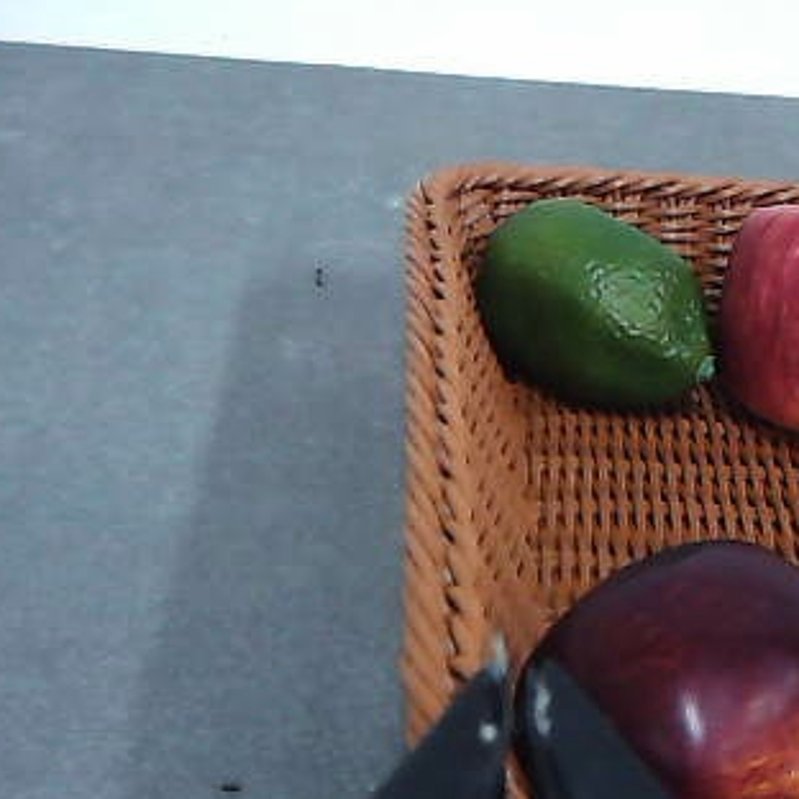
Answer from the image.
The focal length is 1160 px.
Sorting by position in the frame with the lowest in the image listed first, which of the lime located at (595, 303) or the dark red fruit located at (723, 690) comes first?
the dark red fruit
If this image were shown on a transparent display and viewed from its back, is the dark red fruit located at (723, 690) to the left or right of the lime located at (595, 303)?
left
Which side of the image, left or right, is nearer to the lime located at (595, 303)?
right
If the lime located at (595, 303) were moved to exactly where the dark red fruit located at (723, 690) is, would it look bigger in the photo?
yes
